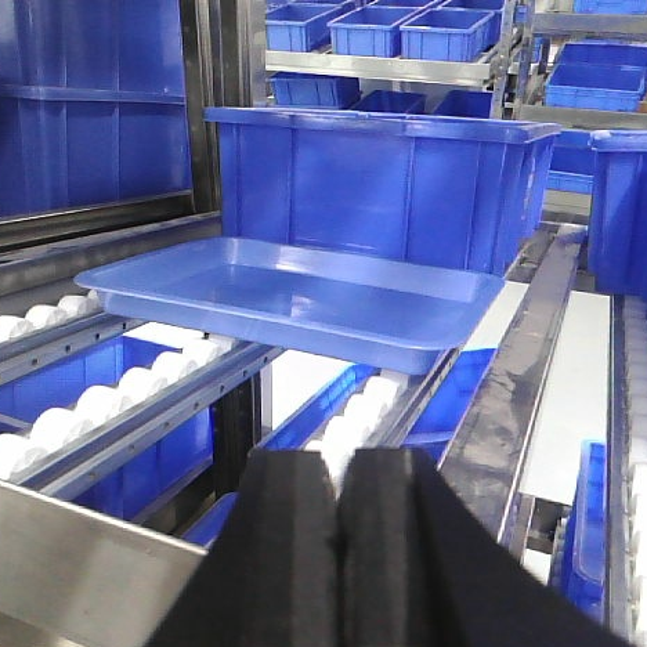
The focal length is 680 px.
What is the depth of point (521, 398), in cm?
42.3
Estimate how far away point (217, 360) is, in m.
0.543
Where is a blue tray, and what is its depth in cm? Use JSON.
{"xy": [378, 311], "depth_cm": 64.0}
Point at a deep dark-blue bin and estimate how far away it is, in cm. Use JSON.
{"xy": [61, 148], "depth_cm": 85.8}
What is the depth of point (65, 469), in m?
0.387
